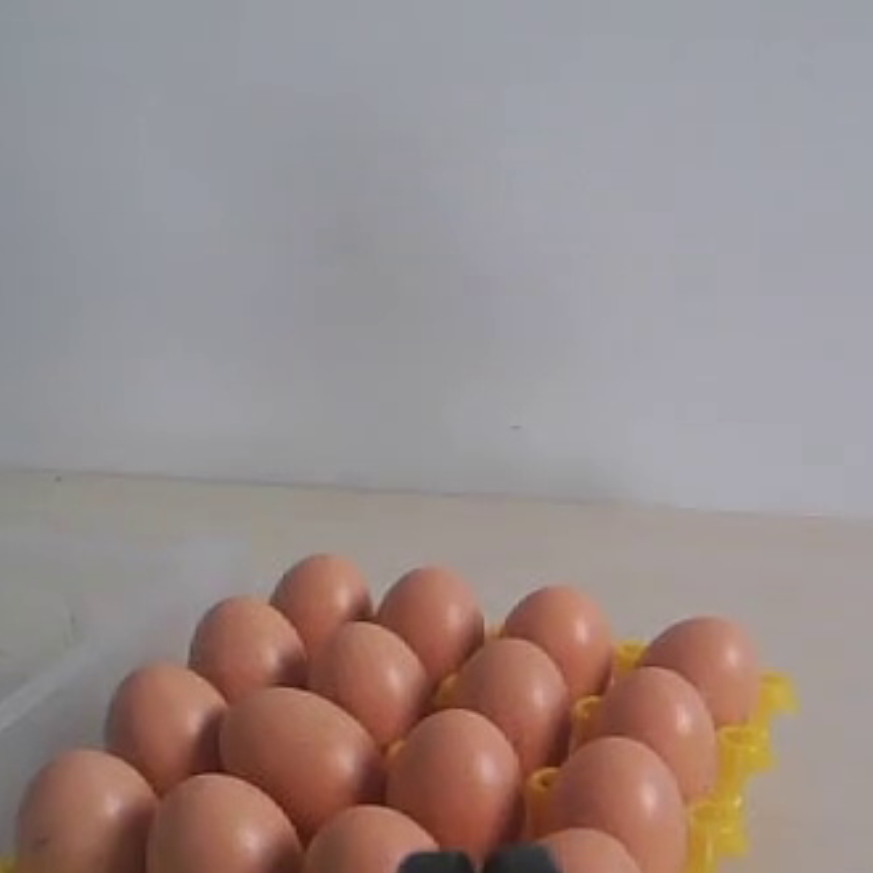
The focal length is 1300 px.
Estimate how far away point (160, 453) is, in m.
0.778
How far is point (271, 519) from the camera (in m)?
0.718
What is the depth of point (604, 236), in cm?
65.9
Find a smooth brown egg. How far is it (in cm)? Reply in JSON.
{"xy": [226, 853], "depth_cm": 35.1}
